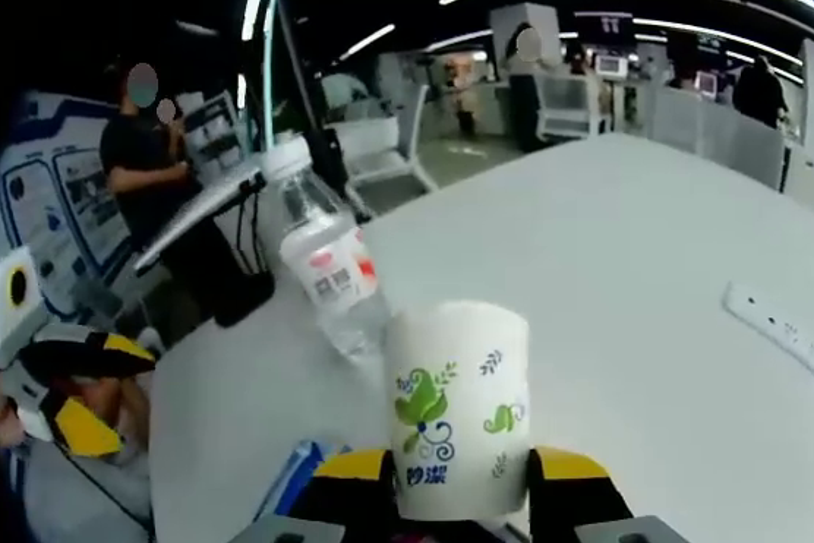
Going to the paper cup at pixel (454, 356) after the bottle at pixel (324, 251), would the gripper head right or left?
right
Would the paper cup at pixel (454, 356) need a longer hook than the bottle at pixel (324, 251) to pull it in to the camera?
no
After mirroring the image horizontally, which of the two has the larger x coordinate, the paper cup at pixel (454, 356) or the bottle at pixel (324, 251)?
the bottle
